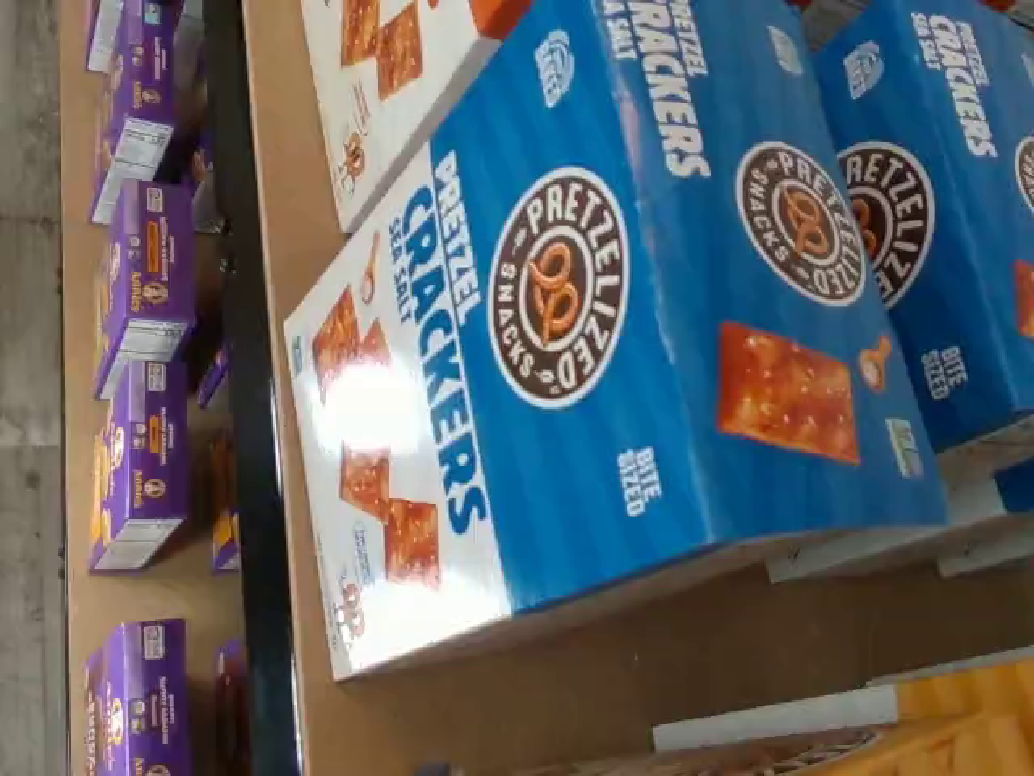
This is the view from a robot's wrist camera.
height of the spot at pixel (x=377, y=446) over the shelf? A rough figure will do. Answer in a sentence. Its height is 7 cm.
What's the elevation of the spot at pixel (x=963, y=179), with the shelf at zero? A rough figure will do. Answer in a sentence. It's 21 cm up.
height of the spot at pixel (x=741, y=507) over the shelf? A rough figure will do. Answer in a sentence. Its height is 21 cm.
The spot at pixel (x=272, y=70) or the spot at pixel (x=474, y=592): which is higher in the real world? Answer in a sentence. The spot at pixel (x=474, y=592) is higher.
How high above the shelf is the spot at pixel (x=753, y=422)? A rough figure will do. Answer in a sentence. It's 22 cm up.
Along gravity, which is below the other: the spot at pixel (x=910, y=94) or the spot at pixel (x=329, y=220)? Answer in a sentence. It's the spot at pixel (x=329, y=220).
